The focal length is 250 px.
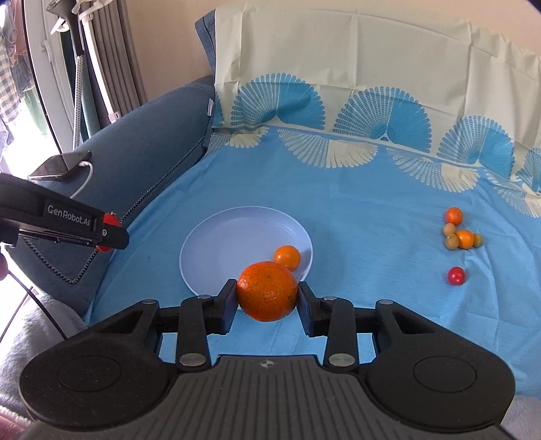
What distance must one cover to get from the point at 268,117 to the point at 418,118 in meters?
0.394

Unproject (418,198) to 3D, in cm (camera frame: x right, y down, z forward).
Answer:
(30.2, -5.9, 44.4)

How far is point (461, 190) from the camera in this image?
17.67 inches

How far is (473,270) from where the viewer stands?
0.307m

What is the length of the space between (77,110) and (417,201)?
963mm

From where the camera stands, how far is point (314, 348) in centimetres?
27.2

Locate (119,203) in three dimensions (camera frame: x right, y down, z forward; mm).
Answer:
(-268, -43, 398)

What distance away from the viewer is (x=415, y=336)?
0.062 m

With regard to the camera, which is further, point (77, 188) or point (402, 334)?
point (77, 188)

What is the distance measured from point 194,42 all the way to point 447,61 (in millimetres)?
809

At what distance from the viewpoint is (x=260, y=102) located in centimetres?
60.5

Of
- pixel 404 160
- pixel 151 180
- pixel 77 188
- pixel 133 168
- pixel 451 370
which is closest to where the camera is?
pixel 451 370

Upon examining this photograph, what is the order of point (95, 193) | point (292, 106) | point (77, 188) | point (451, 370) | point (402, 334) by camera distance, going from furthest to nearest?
point (292, 106)
point (95, 193)
point (77, 188)
point (402, 334)
point (451, 370)

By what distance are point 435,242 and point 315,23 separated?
56.4 centimetres

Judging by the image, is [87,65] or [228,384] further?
[87,65]

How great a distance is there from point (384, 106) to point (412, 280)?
44.1cm

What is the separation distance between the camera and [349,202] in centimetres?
45.2

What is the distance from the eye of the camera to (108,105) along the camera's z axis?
0.668 metres

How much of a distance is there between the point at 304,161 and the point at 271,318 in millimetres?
474

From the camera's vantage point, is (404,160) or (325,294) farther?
(404,160)

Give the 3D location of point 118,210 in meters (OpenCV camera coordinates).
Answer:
(-0.270, -0.031, 0.399)

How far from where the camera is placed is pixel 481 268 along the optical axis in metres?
0.306

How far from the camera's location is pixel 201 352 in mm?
61
